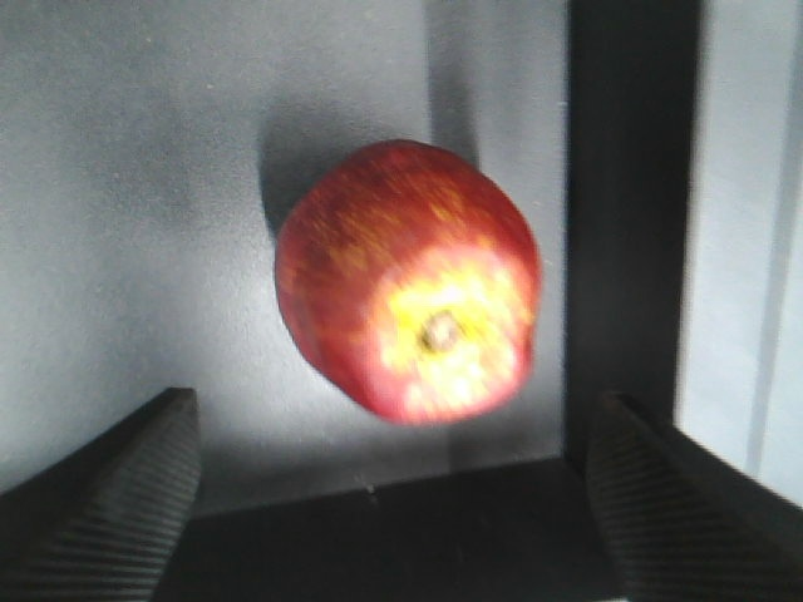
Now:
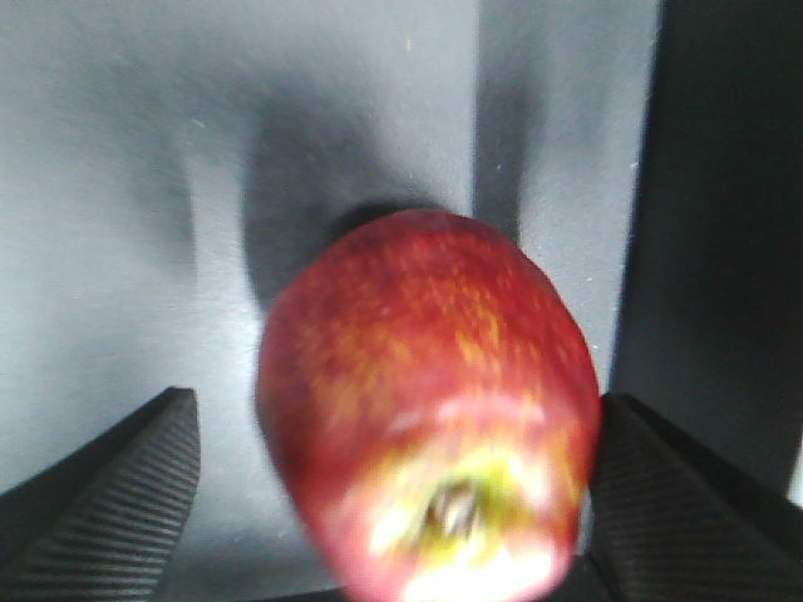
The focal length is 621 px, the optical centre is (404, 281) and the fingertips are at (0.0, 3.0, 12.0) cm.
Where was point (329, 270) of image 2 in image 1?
[330, 184]
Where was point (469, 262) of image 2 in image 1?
[435, 164]
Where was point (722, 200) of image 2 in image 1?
[627, 123]
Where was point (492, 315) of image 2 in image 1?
[455, 193]
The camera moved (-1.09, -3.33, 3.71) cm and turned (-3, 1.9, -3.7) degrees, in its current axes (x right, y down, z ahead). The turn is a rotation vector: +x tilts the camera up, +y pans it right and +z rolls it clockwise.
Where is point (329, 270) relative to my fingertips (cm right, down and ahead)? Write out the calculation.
Same point in image 1: (330, 184)
Lens distortion: small
With the camera's turn undone = (330, 184) rotated by (3, -1.9, 3.7) degrees = (316, 145)
Parallax in y = 145 - 270 = -125 px
Pixels from centre = 145 - 281 = -136 px
Depth = (focal length · move down - pixels from centre · move ahead) / parallax = (621 · (-3.33) - (-136) · 3.71) / (-125) = (-2067.93 - (-504.56)) / (-125) = -1563.37 / (-125) = 12.5 cm
Right of the camera = (x - centre x) · depth / focal length = (329 - 404) · 12.5 / 621 = -1.5 cm
Down from the camera = (y - centre y) · depth / focal length = (270 - 281) · 12.5 / 621 = -0.2 cm
From the fingertips = (right, down, depth) - fingertips = (-1.5, -0.2, 12.5) - (0.0, 3.0, 12.0) = (-1.5, -3.2, 0.5) cm
Between the fingers? no
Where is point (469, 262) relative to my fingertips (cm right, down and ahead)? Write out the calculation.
Same point in image 1: (435, 164)
Lens distortion: small
With the camera's turn undone = (435, 164) rotated by (3, -1.9, 3.7) degrees = (423, 132)
Parallax in y = 132 - 262 = -130 px
Pixels from centre = 132 - 281 = -149 px
Depth = (focal length · move down - pixels from centre · move ahead) / parallax = (621 · (-3.33) - (-149) · 3.71) / (-130) = (-2067.93 - (-552.79)) / (-130) = -1515.14 / (-130) = 11.7 cm
Right of the camera = (x - centre x) · depth / focal length = (469 - 404) · 11.7 / 621 = 1.2 cm
Down from the camera = (y - centre y) · depth / focal length = (262 - 281) · 11.7 / 621 = -0.4 cm
From the fingertips = (right, down, depth) - fingertips = (1.2, -0.4, 11.7) - (0.0, 3.0, 12.0) = (1.2, -3.4, -0.3) cm
Between the fingers? no
